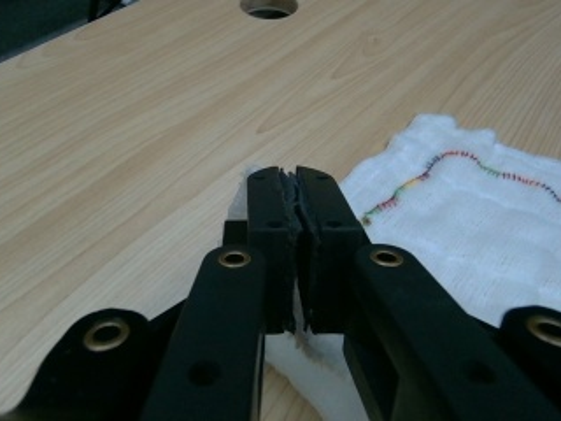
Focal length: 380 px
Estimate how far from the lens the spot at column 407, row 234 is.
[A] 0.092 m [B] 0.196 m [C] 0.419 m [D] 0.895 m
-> [B]
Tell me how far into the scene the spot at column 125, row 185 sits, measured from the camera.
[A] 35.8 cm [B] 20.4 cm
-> [B]
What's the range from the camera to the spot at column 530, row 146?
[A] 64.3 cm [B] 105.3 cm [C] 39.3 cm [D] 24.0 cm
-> [D]
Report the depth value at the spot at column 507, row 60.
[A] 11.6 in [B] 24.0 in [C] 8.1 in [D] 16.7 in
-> [A]
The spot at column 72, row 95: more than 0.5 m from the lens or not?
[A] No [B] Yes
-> [A]
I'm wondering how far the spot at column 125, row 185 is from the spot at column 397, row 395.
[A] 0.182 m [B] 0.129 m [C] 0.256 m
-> [A]
